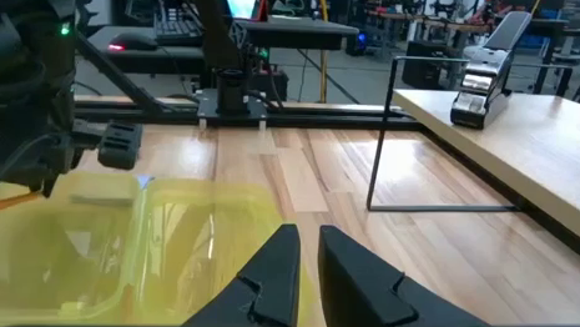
[request] Point [245, 145] farther than point [563, 114] by?
[reply] 10.8 inches
[request] Need to know the nearer one: point [419, 214] or point [457, 290].
[reply] Point [457, 290]
[request] What's the distance between point [457, 290] and point [208, 261]?
[reply] 9.3 inches
[request] Has point [314, 248] got more than 8 inches of space between it and the camera? (yes/no)
[reply] Yes
